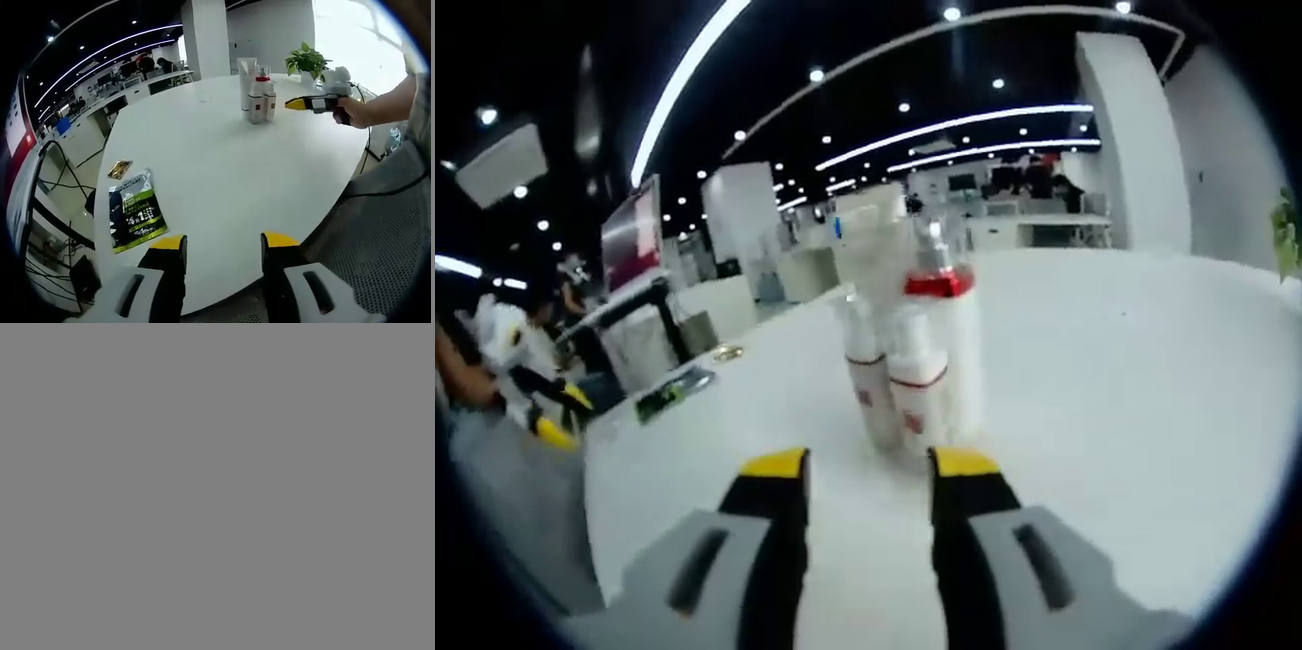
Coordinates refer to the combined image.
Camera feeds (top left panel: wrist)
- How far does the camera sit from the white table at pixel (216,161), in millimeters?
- About 283 mm
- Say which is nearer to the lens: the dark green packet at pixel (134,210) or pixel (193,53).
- The dark green packet at pixel (134,210)
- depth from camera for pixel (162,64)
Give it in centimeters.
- About 238.5 cm
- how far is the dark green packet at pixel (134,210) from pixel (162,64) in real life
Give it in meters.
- About 3.520 m
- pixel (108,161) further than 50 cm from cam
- No
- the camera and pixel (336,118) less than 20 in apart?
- Yes
